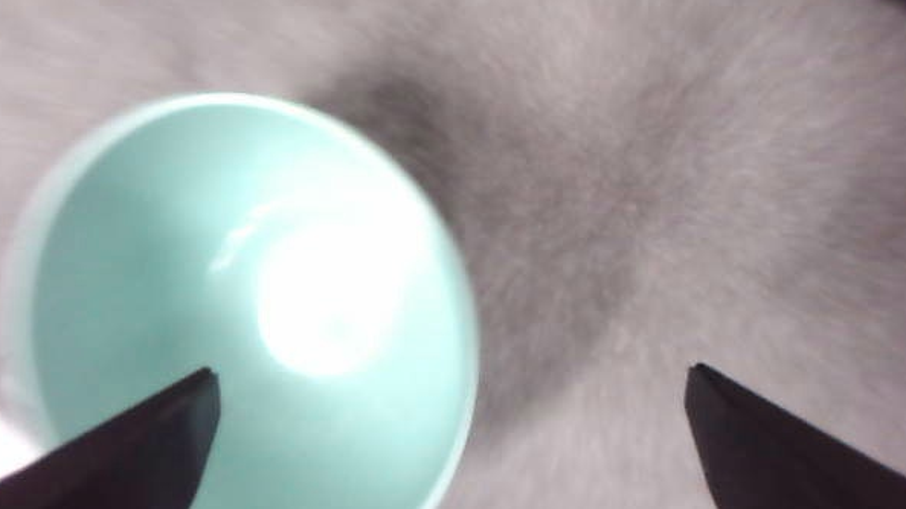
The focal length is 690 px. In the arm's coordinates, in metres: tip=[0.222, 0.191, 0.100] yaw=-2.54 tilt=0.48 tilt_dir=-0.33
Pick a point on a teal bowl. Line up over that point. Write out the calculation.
Teal bowl: pixel (243, 346)
Going straight down, the gripper lands at: (534, 330)
Gap right in the image ~ -0.086 m
Gap up in the image ~ -0.008 m
Image right, in the arm's axes = (cos(yaw), sin(yaw)) = (cos(-2.54), sin(-2.54)) = (-0.824, -0.566)
Image up, in the arm's axes = (-sin(yaw), cos(yaw)) = (0.566, -0.824)
Move = gap right * image right + gap up * image up = -0.086 * (-0.824, -0.566) + (-0.008) * (0.566, -0.824) = (0.066, 0.055) m
Goal = tip + move = (0.222, 0.191) + (0.066, 0.055) = (0.288, 0.246) m
Distance to move = sqrt(0.066**2 + 0.055**2) = 0.086 m
Lined up to begin with (within 0.02 m)? 0.086 >= 0.02, so no
